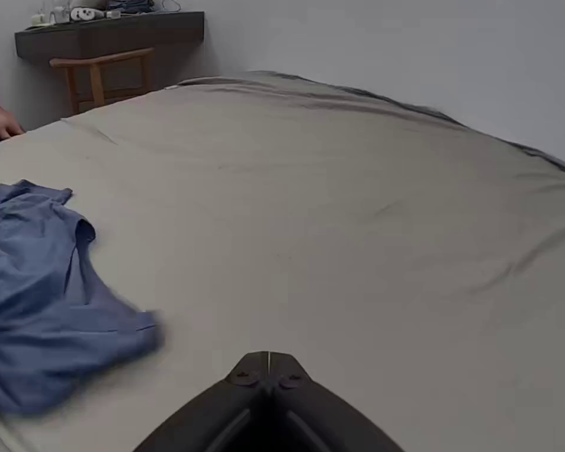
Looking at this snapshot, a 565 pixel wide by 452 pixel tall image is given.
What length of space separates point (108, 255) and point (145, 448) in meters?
0.346

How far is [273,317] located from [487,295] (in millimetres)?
262

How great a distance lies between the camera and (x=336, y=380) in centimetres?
26.7

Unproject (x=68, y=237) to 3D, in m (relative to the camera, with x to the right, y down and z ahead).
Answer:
(-0.256, 0.015, 0.351)

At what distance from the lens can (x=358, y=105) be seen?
0.951 metres

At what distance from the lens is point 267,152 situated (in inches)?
24.56

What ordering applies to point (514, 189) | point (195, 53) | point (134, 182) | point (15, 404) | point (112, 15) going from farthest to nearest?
point (195, 53) → point (112, 15) → point (514, 189) → point (134, 182) → point (15, 404)

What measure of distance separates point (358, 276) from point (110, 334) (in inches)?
10.45

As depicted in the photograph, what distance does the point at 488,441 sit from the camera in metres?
0.214

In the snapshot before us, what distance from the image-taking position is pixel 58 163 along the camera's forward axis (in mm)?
533

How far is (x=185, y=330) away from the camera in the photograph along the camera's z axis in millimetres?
292

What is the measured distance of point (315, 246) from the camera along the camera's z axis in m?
0.412

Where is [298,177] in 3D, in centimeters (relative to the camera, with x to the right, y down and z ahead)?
(2.7, -8.0, 55.2)

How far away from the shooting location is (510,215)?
0.526 metres

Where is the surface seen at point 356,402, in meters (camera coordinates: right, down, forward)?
(0.062, 0.145, 0.250)

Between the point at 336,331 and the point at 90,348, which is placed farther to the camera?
the point at 336,331

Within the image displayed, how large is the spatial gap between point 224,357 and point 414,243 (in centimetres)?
29.3

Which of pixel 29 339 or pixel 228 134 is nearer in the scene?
pixel 29 339

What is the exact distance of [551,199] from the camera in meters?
0.610

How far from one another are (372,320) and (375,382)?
71 millimetres

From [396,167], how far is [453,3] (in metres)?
0.660

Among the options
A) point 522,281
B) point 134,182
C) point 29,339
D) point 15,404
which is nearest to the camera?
point 15,404

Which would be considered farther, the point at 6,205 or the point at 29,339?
the point at 6,205
